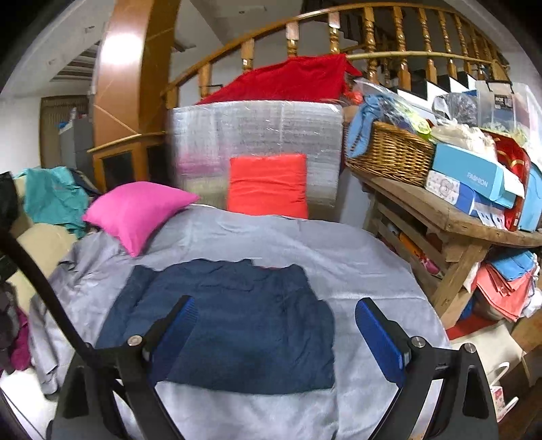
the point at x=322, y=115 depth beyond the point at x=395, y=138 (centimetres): 32.0
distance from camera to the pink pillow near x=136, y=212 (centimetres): 60.5
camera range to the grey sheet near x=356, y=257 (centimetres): 64.1
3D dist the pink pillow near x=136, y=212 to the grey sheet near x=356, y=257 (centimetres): 76.6
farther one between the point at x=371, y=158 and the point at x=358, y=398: point at x=371, y=158
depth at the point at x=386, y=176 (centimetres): 68.1
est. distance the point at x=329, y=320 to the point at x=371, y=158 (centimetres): 62.2
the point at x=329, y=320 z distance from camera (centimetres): 37.3
